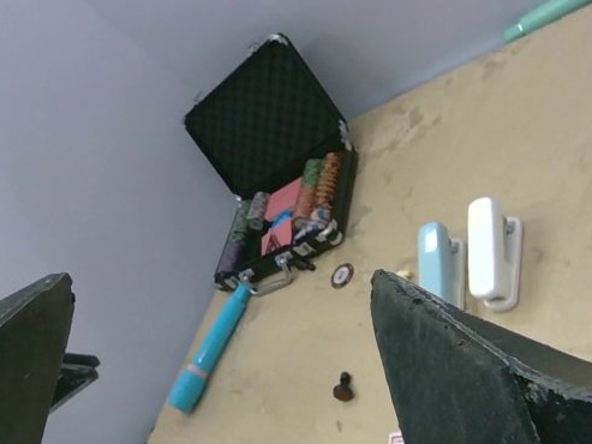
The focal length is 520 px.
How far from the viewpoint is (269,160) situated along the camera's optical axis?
100.6 cm

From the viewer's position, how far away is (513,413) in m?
0.08

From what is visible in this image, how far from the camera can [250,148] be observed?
3.312 ft

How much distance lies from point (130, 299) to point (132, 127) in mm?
341

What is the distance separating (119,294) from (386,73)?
620mm

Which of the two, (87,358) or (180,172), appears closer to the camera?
(87,358)

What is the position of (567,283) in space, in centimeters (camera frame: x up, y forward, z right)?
(-5.4, 49.4, 23.6)

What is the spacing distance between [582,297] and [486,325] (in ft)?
1.39

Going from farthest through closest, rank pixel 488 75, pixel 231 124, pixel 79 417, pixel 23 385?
pixel 231 124
pixel 79 417
pixel 488 75
pixel 23 385

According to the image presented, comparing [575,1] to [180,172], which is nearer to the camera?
[575,1]

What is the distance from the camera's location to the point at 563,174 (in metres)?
0.57

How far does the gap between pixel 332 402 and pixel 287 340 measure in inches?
5.92

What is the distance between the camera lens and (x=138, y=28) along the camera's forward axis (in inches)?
39.62

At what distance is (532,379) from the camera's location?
81 millimetres

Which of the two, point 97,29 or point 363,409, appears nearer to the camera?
point 363,409

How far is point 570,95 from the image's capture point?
0.63 meters

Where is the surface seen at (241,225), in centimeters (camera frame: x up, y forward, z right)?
(-0.6, 100.1, -10.7)

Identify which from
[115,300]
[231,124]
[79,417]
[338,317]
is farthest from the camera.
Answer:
[231,124]

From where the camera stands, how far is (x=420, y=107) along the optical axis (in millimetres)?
846

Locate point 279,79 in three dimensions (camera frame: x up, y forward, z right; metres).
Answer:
(0.245, 0.901, -0.032)

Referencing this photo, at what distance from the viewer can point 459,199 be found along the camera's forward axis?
659 millimetres

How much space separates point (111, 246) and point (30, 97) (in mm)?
311

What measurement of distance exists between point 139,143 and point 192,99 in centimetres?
17.6
